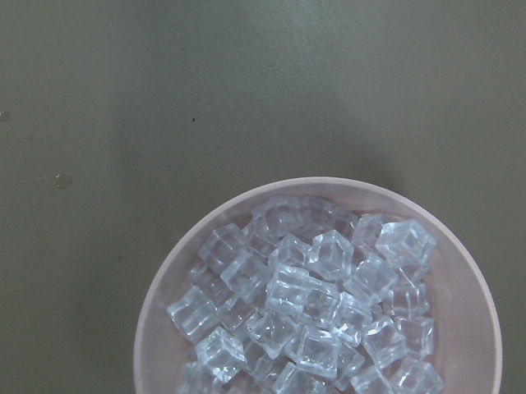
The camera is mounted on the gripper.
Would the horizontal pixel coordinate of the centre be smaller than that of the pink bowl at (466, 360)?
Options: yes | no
yes
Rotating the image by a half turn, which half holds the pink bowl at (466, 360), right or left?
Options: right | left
left
